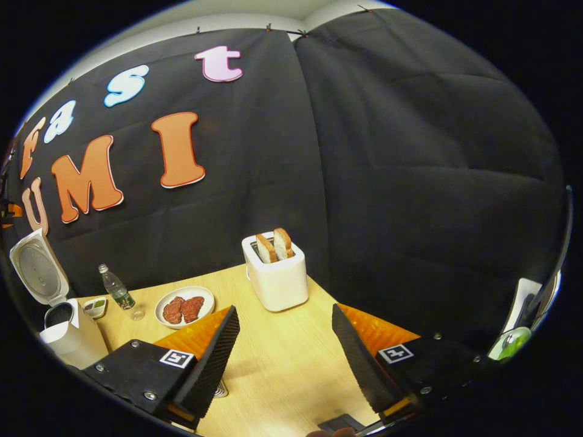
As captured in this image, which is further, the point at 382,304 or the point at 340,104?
the point at 382,304

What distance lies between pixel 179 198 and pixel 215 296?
0.405 metres

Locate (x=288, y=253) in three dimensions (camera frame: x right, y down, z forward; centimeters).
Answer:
(-0.7, 9.1, 43.9)

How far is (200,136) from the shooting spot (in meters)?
0.582

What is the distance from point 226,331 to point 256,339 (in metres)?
0.342

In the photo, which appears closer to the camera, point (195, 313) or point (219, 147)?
point (195, 313)

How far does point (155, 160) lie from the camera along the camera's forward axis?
0.532m

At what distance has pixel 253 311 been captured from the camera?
462mm

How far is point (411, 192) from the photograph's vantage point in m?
0.544

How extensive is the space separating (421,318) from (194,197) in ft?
3.453

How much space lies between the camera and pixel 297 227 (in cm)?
85.5

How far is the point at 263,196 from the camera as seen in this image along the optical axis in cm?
75.1

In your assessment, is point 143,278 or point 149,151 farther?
point 143,278

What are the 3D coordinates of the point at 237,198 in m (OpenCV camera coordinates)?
(-0.203, -0.087, 0.707)

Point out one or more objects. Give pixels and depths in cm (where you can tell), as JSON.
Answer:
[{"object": "little dish", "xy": [95, 306]}, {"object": "small bottle", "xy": [116, 290]}, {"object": "wire chopstick holder", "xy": [221, 389]}, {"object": "white toaster", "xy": [276, 278], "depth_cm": 41.3}, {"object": "wooden table", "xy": [285, 364], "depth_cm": 28.0}]

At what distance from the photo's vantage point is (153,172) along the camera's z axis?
21.26 inches

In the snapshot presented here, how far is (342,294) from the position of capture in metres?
0.913

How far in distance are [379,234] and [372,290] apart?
0.301m
